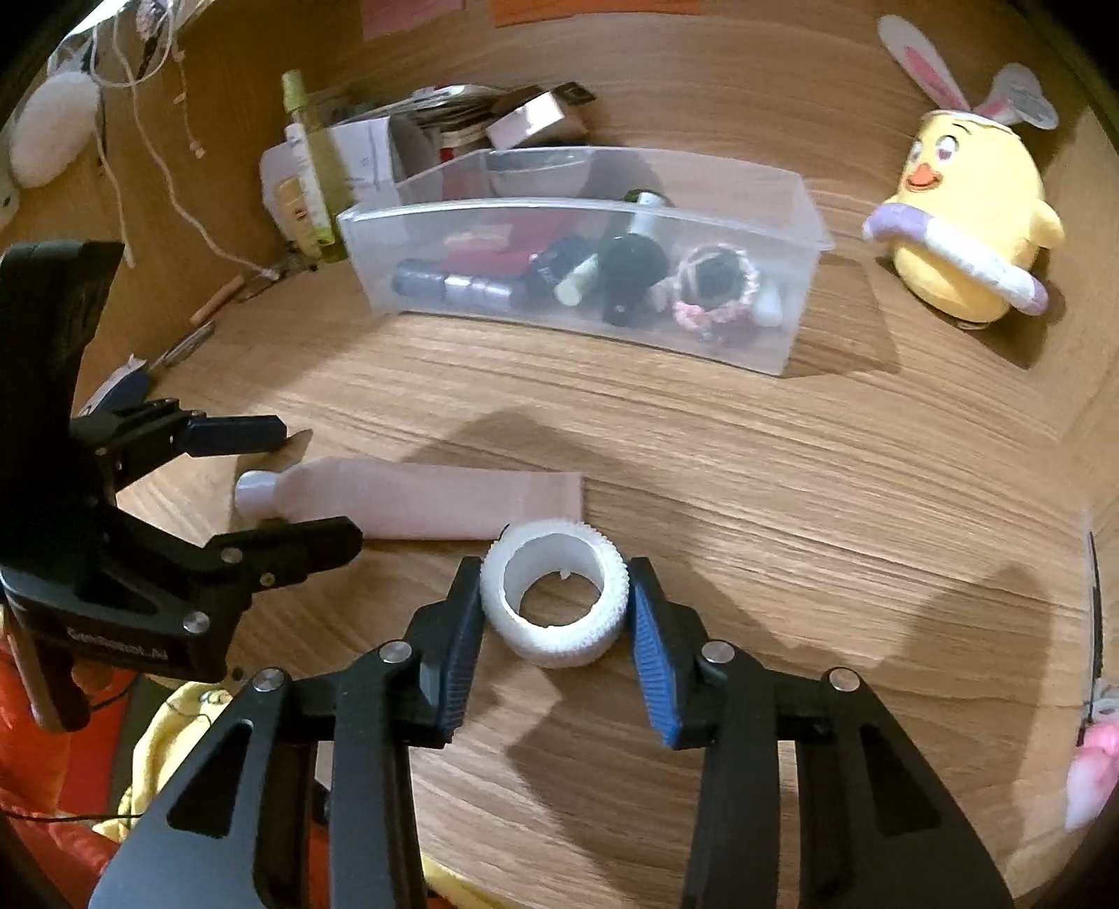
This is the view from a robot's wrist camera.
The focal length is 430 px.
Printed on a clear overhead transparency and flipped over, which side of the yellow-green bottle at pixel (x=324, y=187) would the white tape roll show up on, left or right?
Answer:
left
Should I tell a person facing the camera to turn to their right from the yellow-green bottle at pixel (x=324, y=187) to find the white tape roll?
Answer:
no
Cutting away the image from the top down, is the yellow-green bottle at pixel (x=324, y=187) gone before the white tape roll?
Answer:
yes
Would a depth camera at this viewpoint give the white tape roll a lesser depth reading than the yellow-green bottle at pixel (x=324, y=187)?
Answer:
yes
